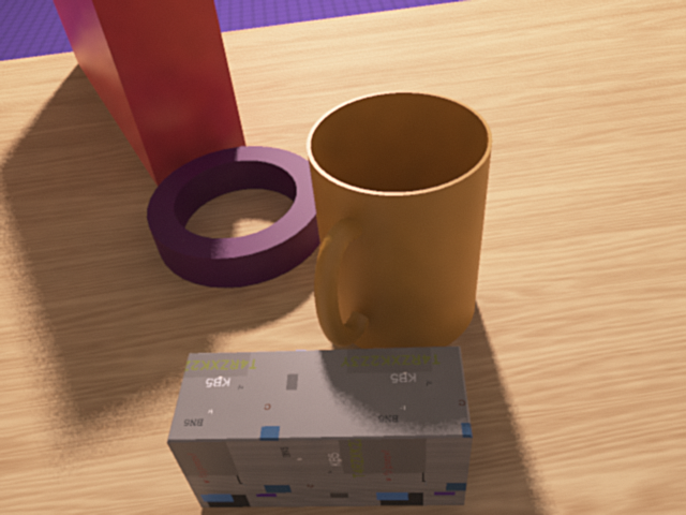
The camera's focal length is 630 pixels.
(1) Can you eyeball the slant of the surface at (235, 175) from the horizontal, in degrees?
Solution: 90 degrees.
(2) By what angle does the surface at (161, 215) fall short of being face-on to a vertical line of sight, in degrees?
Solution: 0 degrees.
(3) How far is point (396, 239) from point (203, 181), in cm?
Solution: 19.2 cm.
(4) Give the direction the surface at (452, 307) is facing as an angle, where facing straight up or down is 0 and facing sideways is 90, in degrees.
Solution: 90 degrees.
